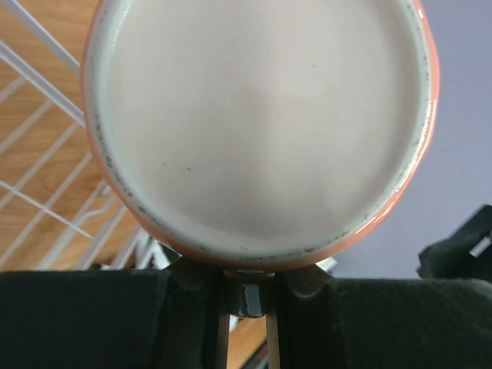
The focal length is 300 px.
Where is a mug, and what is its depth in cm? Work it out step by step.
Position in the image: (260, 128)
Opposite edges: (88, 135), (430, 135)
Span in pixels = 430 - 88 = 342 px
True span ≈ 9.1 cm
Depth = focal length * true span / span in pixels = 300 * 9.1 / 342 = 8.0 cm
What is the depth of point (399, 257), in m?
0.764
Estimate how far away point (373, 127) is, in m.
0.080
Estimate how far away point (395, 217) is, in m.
0.749
